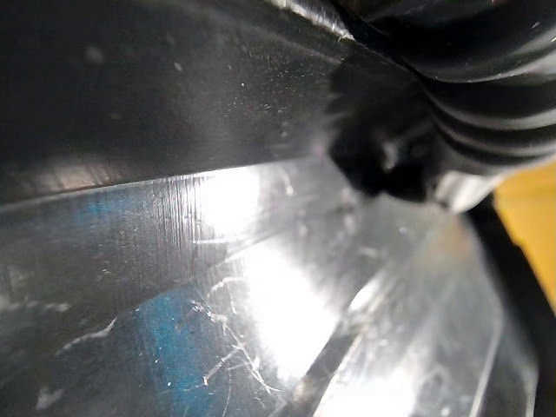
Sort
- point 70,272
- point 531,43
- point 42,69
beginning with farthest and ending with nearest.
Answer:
1. point 70,272
2. point 531,43
3. point 42,69

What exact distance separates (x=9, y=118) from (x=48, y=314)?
6.8 cm

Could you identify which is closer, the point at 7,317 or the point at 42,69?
the point at 42,69

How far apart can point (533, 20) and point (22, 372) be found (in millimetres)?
201

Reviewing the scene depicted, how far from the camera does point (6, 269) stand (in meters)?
0.087

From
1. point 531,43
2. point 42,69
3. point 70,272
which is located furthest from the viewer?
point 70,272

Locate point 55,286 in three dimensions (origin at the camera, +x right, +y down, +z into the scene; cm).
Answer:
(-8.4, 2.5, 9.5)

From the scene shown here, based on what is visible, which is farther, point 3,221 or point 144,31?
point 3,221

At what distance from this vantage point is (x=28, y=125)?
0.238ft

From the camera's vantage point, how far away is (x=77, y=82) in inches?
2.93

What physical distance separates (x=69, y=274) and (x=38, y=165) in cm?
4.0

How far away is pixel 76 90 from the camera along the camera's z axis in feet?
0.251

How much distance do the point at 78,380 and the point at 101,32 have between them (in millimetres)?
108

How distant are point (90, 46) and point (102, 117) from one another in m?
0.035

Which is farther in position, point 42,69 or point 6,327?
point 6,327

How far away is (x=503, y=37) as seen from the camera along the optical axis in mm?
89

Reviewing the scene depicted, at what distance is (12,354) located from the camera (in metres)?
0.081

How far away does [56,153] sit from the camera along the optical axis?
9.1 cm

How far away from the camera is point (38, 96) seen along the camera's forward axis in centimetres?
6.3

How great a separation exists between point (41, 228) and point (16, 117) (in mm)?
52

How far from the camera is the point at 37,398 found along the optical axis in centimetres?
8.3

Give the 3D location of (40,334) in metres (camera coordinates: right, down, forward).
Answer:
(-0.084, 0.040, 0.089)

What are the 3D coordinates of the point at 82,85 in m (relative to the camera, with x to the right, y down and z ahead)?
(-0.059, -0.038, 0.076)
